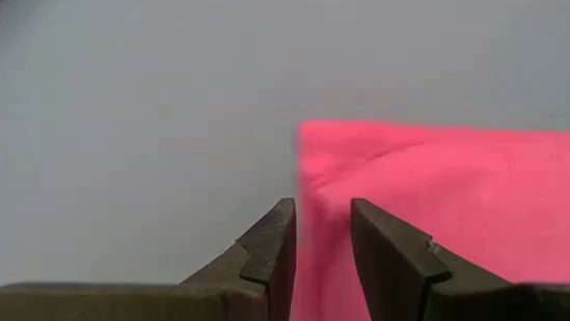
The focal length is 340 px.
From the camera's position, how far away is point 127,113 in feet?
0.48

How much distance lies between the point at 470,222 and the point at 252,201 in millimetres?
91

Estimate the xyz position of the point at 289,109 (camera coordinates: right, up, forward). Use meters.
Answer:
(0.002, 0.023, 0.150)

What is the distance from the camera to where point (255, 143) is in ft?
0.47

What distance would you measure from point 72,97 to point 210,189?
0.07 metres

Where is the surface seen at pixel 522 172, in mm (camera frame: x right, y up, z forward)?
(105, -5, 144)

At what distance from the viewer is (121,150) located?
140mm

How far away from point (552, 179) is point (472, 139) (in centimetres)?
3.8

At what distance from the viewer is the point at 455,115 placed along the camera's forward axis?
6.10 inches

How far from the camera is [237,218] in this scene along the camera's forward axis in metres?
0.14

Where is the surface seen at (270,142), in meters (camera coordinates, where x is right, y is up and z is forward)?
(-0.006, 0.008, 0.145)

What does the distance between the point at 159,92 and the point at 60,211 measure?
61 mm

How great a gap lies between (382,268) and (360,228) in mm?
17

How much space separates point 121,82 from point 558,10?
228 mm

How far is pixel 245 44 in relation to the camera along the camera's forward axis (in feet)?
0.52

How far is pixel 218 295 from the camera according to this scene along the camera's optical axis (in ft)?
0.11

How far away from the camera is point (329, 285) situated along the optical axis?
5.00 inches

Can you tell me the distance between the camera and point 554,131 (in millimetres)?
156
